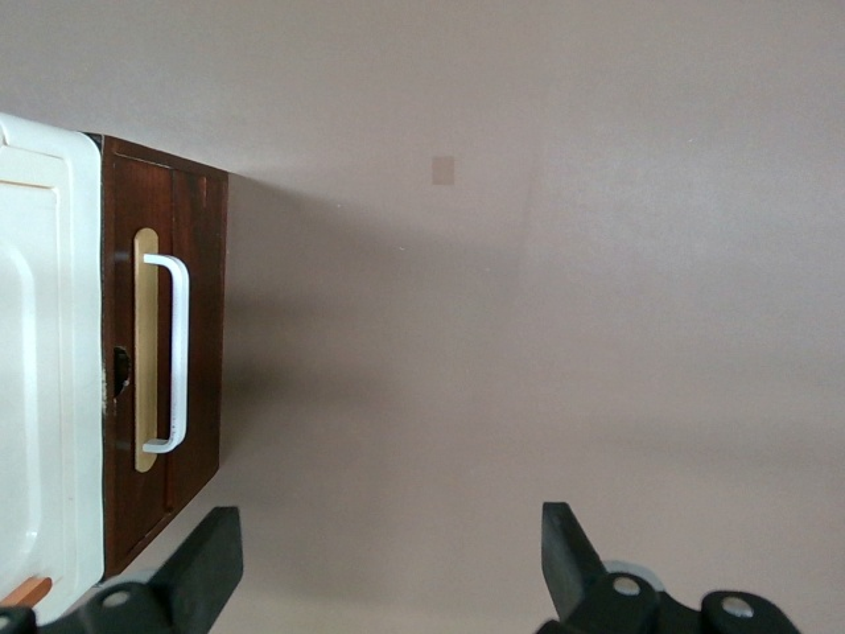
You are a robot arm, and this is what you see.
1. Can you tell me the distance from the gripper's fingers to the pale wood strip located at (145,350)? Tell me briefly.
0.340 m, roughly.
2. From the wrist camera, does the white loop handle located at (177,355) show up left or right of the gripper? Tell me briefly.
For the white loop handle located at (177,355), it's left.
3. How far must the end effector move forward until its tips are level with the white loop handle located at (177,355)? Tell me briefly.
Approx. 0.266 m.
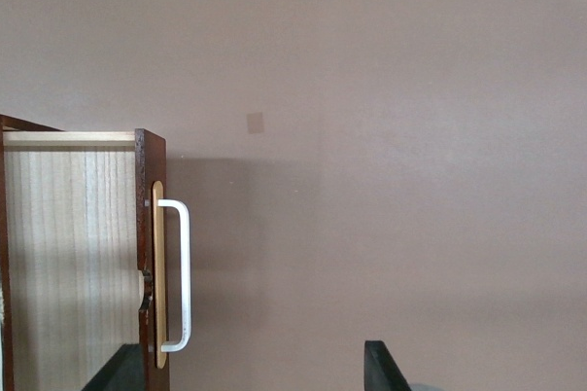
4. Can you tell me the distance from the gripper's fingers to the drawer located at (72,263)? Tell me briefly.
0.333 m, roughly.
